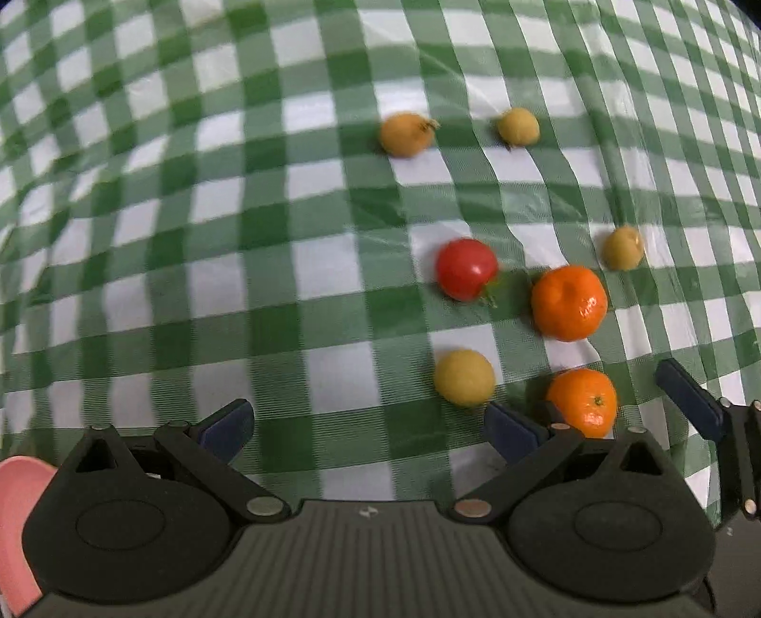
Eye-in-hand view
Would the red tomato go between two walls 0.05 metres apart?
1: No
2: Yes
Answer:
2
Of the green-and-white checked cloth and the small yellow-green fruit near (463, 376), which sits deeper in the scene?
1: the small yellow-green fruit
2: the green-and-white checked cloth
Answer:
2
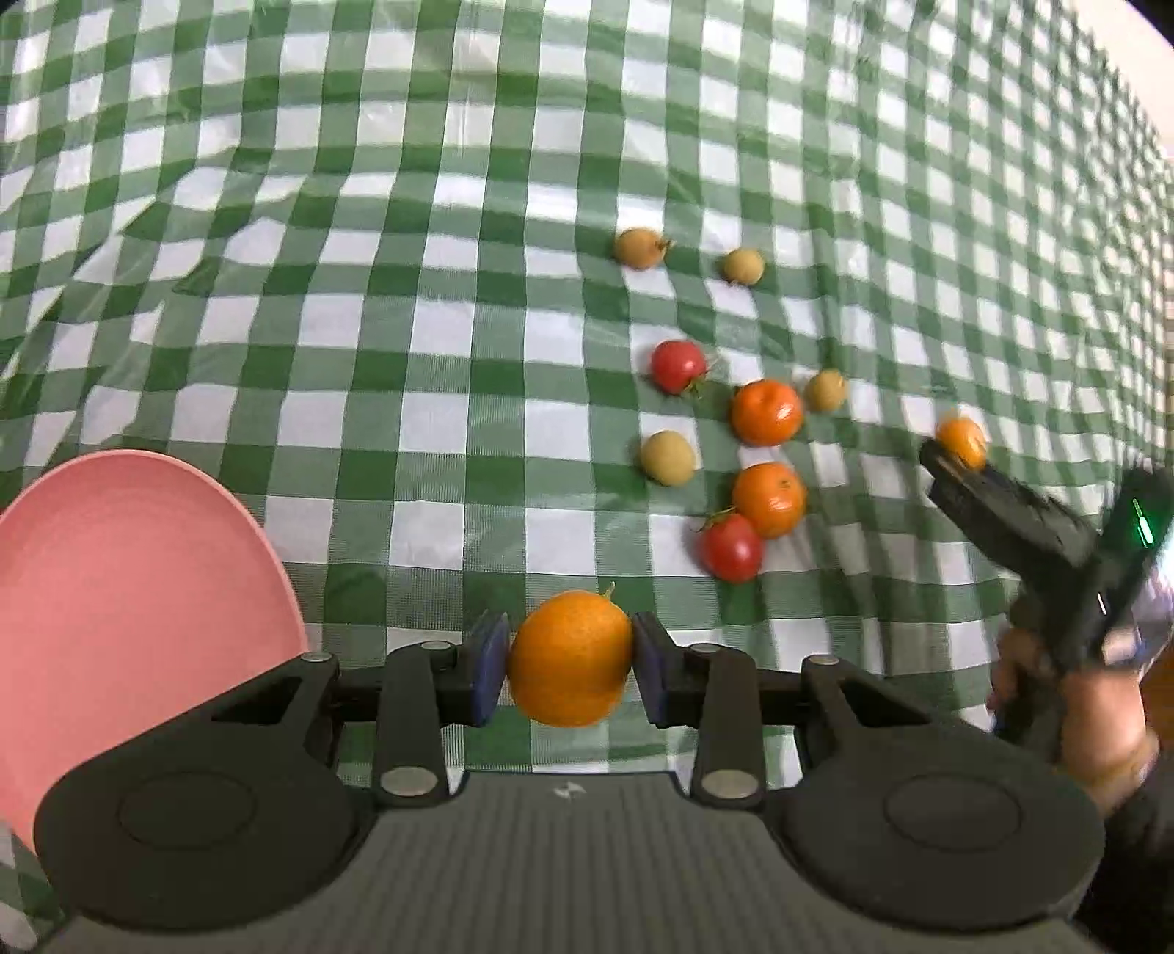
Of the orange fruit near (569, 667) and the red tomato near (731, 548), which sits deeper in the scene?
1: the orange fruit
2: the red tomato
Answer:
2
